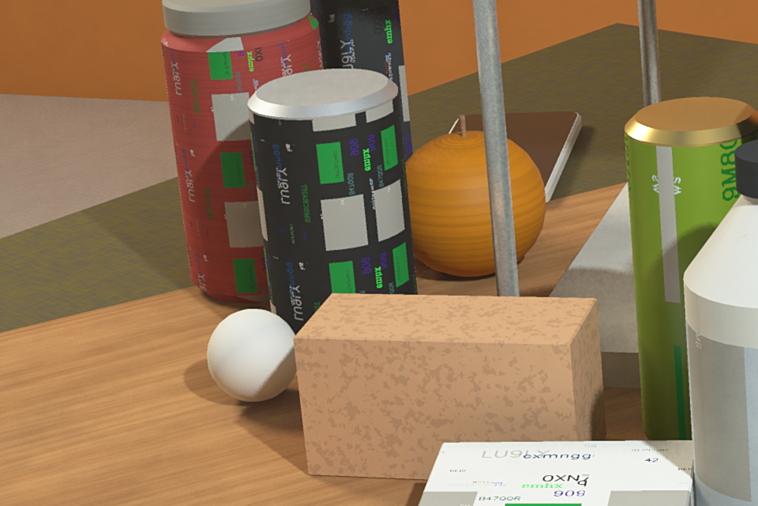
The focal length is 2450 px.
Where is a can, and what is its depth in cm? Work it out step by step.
Location: (331, 189)
Edge pixels: (260, 207), (407, 190)
Span in pixels = sqrt((407 - 260)**2 + (207 - 190)**2) = 148 px
Physical span ~ 6.5 cm
Depth = focal length * physical span / span in pixels = 2450 * 6.5 / 148 = 107.6 cm
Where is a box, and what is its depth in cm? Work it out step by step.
Location: (444, 378)
Edge pixels: (298, 385), (602, 390)
Span in pixels = sqrt((602 - 298)**2 + (390 - 385)**2) = 304 px
Physical span ~ 12.0 cm
Depth = focal length * physical span / span in pixels = 2450 * 12.0 / 304 = 96.7 cm
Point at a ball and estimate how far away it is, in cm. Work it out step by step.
Location: (252, 355)
Edge pixels: (249, 309), (253, 401)
Span in pixels = sqrt((253 - 249)**2 + (401 - 309)**2) = 92 px
Physical span ~ 3.9 cm
Depth = focal length * physical span / span in pixels = 2450 * 3.9 / 92 = 103.9 cm
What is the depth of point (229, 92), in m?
1.13
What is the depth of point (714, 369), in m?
0.84
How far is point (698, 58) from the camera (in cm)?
151.2
